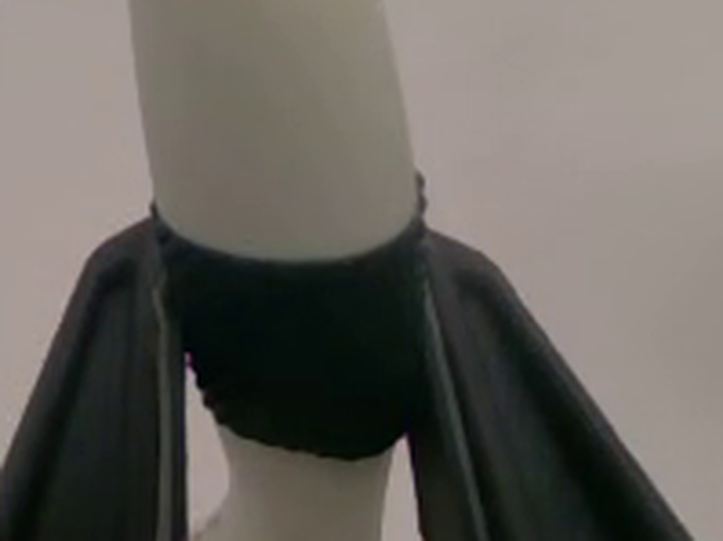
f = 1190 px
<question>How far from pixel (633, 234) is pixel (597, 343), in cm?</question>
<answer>~7.1 cm</answer>
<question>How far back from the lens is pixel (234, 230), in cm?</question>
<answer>~9.3 cm</answer>
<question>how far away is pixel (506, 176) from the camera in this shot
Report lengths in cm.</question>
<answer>~62.9 cm</answer>
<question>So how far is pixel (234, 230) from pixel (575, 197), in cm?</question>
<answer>~53.2 cm</answer>
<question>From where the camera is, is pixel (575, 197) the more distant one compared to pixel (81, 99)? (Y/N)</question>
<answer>N</answer>
